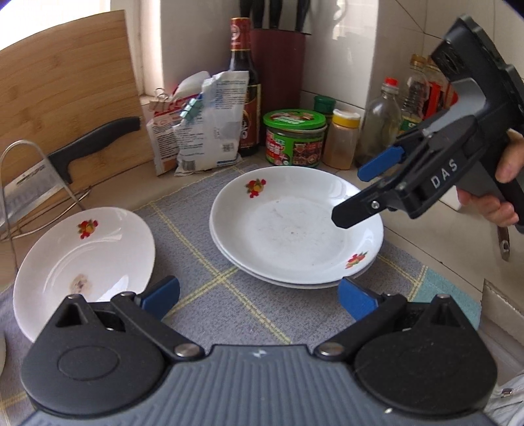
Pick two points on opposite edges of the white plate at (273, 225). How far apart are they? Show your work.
True size ≈ 17.3 cm
Opposite edges: (209, 216), (383, 234)
Size in the image = √((383 - 209)² + (234 - 216)²) = 175 px
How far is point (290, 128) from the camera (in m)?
0.34
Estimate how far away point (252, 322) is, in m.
0.19
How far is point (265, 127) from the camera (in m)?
0.41
